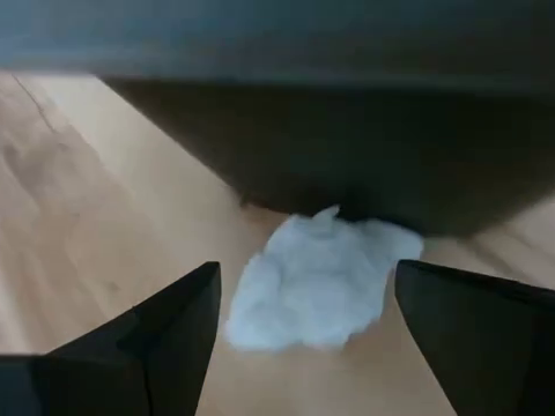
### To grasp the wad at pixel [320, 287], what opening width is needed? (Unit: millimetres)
50 millimetres, roughly.

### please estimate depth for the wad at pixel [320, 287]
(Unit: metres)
Its depth is about 0.132 metres.

